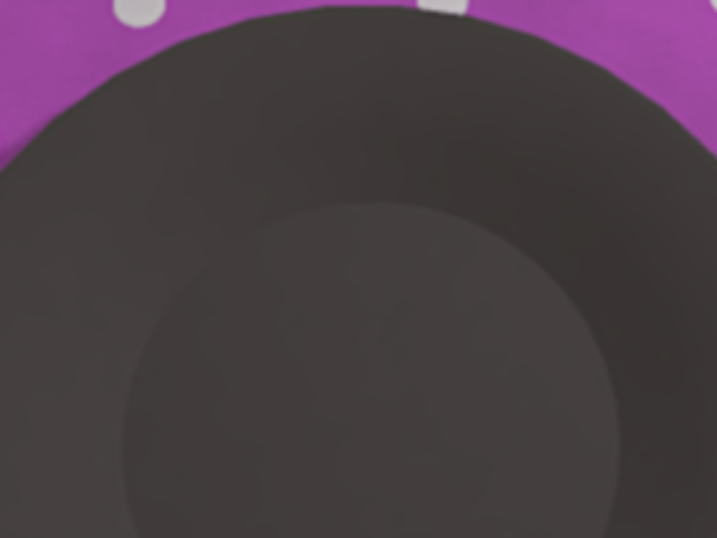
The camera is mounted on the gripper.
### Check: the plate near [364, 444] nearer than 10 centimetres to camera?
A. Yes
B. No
B. No

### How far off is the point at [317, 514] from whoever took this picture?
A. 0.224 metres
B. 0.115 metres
A. 0.224 metres

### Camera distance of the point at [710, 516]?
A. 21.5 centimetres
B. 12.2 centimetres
A. 21.5 centimetres

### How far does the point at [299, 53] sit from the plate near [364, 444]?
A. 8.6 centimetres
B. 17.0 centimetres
A. 8.6 centimetres

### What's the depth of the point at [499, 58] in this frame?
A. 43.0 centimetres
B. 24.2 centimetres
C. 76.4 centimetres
B. 24.2 centimetres

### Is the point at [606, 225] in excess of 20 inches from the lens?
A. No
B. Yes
A. No

